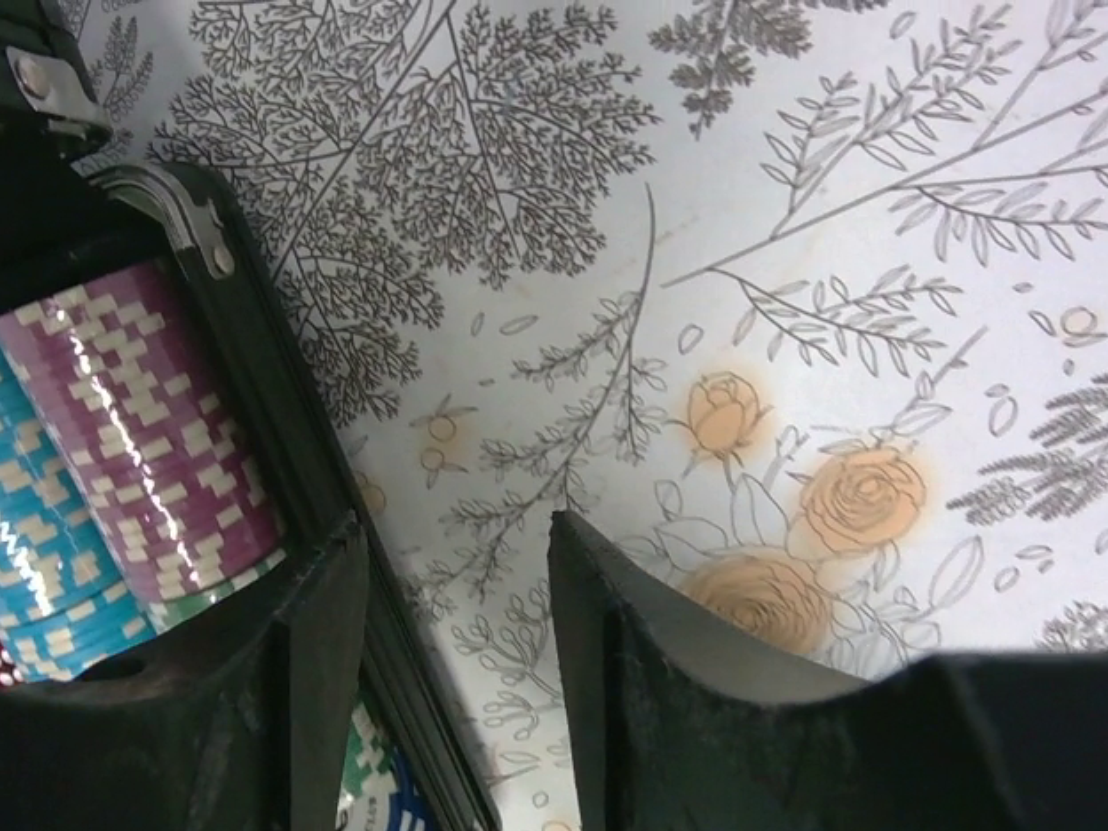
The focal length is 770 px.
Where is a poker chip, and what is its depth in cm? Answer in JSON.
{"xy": [102, 354], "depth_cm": 15.0}
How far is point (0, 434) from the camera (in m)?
0.168
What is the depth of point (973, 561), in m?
0.183
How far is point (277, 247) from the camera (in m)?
0.184
